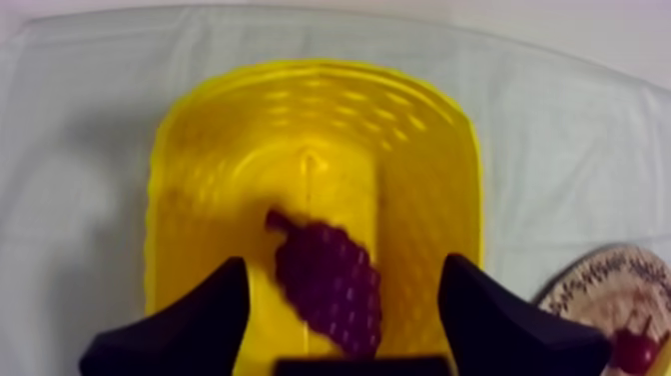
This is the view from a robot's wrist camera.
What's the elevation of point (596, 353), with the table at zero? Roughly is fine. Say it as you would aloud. twenty-six centimetres
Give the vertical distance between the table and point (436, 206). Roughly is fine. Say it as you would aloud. six centimetres
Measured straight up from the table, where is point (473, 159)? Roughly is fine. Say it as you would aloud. eleven centimetres
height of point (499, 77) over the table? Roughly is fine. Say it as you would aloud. zero centimetres
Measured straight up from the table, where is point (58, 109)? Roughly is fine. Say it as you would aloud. zero centimetres
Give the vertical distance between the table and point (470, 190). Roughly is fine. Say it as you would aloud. ten centimetres
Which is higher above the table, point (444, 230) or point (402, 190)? point (444, 230)
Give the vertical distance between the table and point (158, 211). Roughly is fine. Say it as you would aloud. eleven centimetres
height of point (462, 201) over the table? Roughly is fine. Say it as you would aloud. nine centimetres
